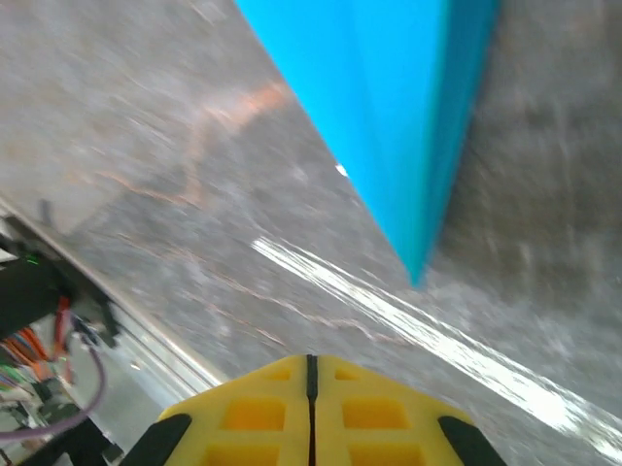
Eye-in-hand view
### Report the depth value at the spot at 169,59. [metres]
Maybe 0.137 m.

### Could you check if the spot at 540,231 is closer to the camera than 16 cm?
Yes.

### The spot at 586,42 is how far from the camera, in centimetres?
The camera is 6.6 cm from the spot at 586,42.

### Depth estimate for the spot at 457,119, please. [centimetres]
Roughly 7.9 cm.

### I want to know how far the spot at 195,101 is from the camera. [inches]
Estimated at 5.4 in.

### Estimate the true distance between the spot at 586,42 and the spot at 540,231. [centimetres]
3.8 cm

